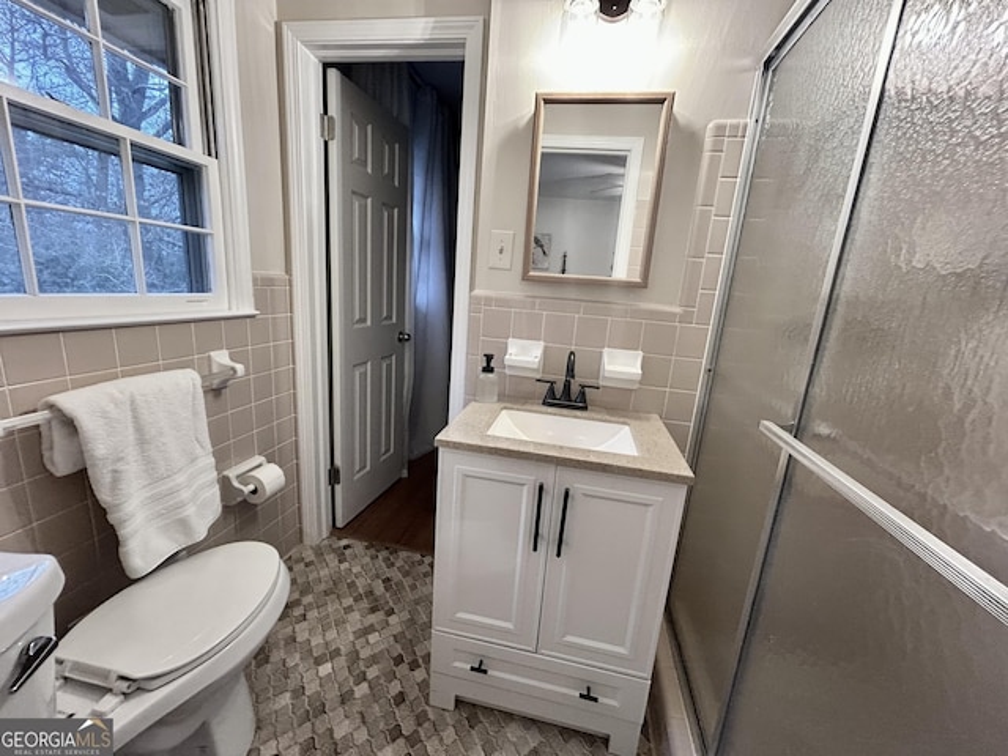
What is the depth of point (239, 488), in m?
1.385
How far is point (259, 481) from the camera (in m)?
1.411
